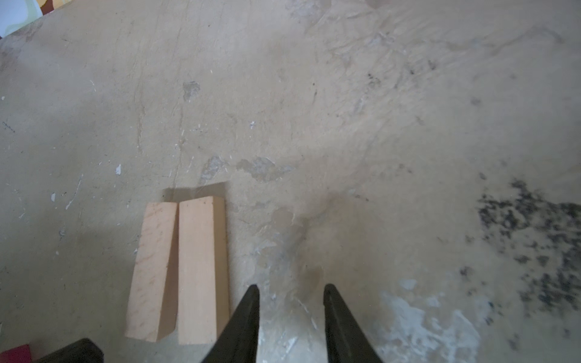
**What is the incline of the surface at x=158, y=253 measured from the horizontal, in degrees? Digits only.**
1

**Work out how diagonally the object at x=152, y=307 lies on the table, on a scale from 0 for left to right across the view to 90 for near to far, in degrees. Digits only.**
90

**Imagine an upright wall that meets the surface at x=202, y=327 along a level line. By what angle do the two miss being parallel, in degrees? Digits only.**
89

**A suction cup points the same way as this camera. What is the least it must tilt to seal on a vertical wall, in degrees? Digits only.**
72

